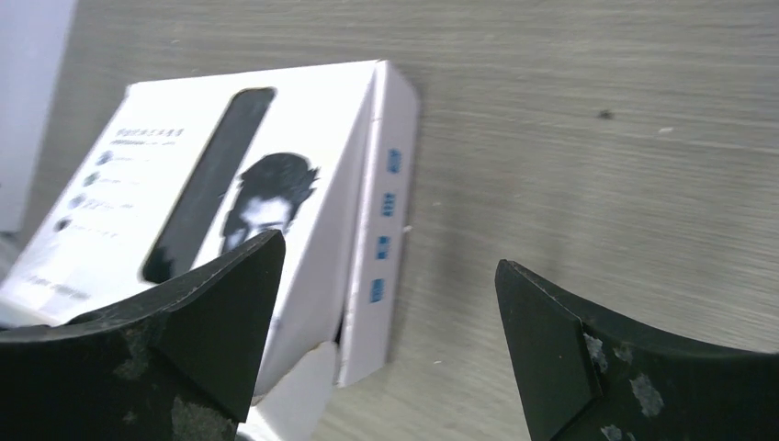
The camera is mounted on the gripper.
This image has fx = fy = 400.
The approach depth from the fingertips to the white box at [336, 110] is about 0.125 metres.
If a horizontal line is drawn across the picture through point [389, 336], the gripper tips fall above it.
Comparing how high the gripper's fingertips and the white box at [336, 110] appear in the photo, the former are lower.
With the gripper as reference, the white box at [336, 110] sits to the left.
